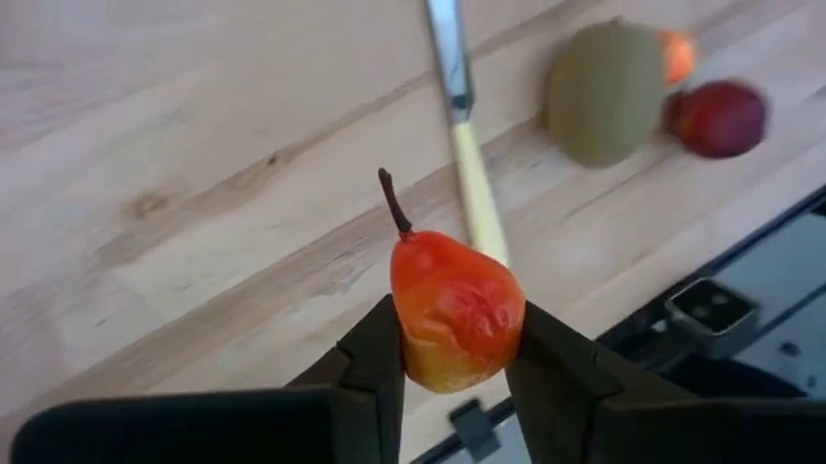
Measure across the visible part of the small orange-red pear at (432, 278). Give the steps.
Actual span ≈ 2.6 cm
Endpoints: (391, 284), (507, 270)
Span in pixels = sqrt((507 - 391)^2 + (284 - 270)^2) = 117 px
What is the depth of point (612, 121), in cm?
19.9
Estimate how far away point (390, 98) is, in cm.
19.9
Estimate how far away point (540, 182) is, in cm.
24.7
